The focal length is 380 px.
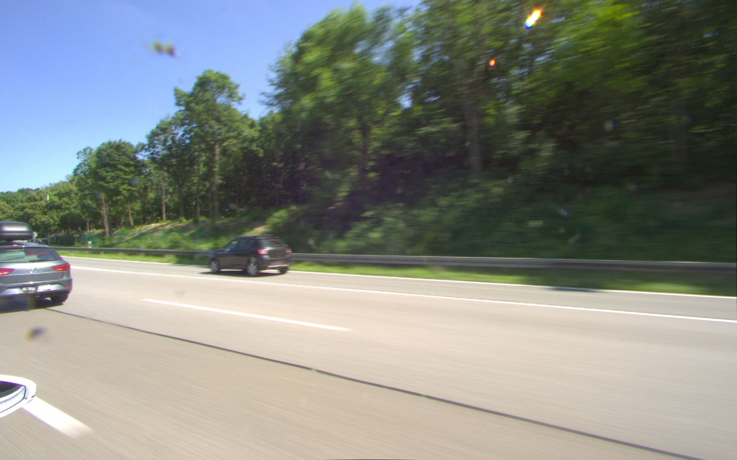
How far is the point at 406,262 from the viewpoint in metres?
14.9

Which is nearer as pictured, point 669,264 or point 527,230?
point 669,264

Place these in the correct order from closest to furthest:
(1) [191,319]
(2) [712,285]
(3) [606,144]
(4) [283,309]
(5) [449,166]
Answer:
(1) [191,319], (4) [283,309], (2) [712,285], (3) [606,144], (5) [449,166]

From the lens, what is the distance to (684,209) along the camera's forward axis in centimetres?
1525

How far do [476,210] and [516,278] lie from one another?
5.69 metres

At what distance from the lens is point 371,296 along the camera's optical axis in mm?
10084

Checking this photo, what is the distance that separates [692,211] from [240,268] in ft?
59.8

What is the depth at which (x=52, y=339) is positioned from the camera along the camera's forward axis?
5.96 meters

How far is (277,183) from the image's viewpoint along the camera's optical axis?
203 ft

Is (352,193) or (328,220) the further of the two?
(328,220)

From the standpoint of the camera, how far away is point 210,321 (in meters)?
7.17

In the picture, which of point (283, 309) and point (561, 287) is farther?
point (561, 287)

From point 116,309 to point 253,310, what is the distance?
3.14m

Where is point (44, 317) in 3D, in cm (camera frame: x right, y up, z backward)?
(-653, -156, -760)

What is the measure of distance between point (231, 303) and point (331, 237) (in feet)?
42.8

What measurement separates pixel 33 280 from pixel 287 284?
6813mm

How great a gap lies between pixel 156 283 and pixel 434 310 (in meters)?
10.6

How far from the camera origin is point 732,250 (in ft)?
40.9

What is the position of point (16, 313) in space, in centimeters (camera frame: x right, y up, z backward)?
(-755, -157, -806)

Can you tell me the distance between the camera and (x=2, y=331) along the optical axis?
6445mm

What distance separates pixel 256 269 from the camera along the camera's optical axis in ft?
48.4

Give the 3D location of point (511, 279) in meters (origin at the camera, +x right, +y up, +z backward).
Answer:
(4.85, -1.38, -12.85)

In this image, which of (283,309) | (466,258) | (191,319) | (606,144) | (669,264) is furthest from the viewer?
(606,144)
